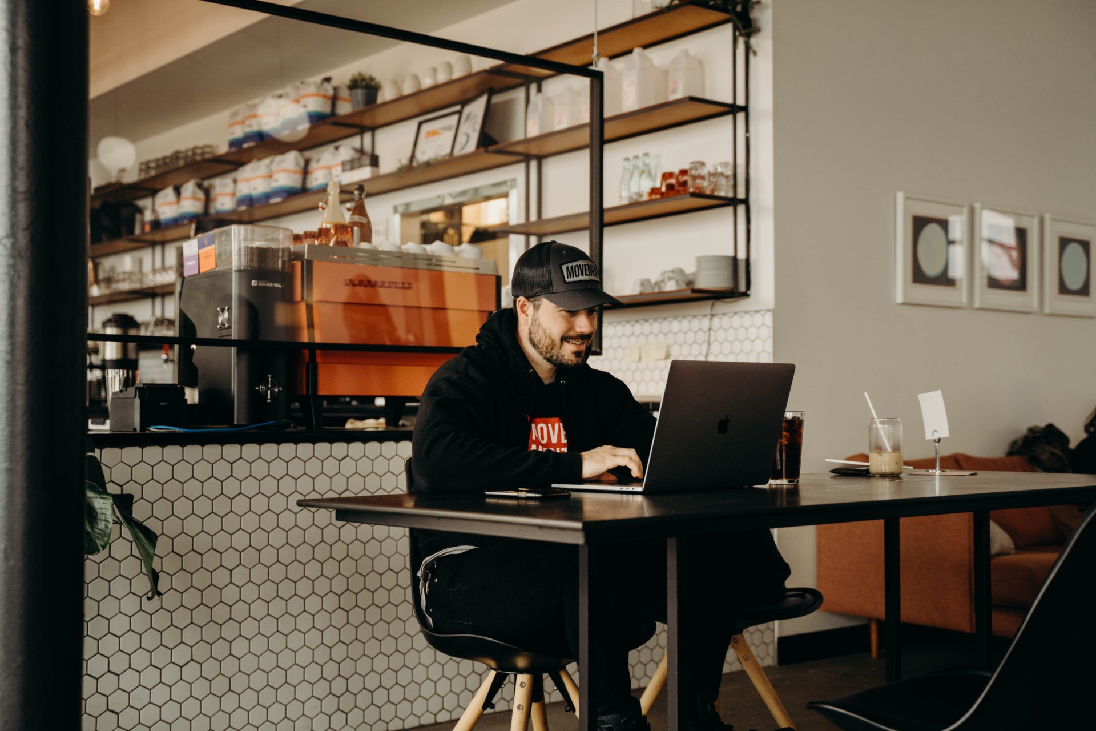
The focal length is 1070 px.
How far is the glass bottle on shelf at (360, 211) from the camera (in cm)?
310.7
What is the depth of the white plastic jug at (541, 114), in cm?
407.4
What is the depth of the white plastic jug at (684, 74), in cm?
410.5
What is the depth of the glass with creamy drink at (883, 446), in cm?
238.5
